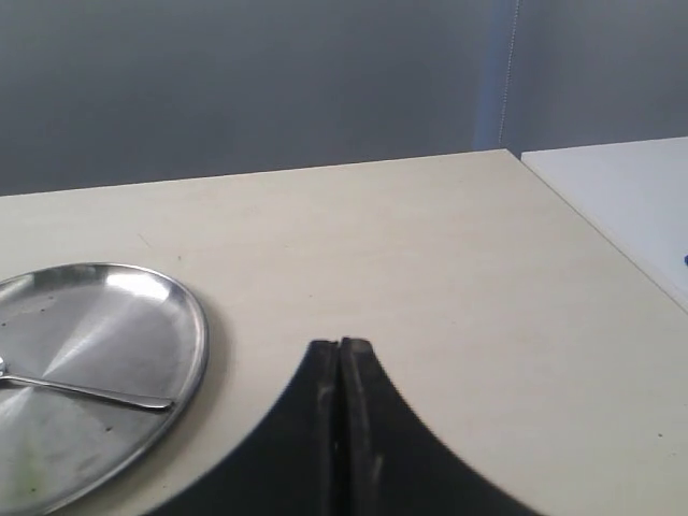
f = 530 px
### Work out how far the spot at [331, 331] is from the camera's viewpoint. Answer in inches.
Maybe 17.4 in.

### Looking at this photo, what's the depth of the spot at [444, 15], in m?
I'd say 0.864 m.

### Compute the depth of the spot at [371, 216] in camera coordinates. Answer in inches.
The depth is 23.4 in.

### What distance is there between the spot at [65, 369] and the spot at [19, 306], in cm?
My estimate is 10.1 cm.

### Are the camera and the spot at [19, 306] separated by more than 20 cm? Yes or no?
Yes

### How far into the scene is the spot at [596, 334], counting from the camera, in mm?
About 431 mm.

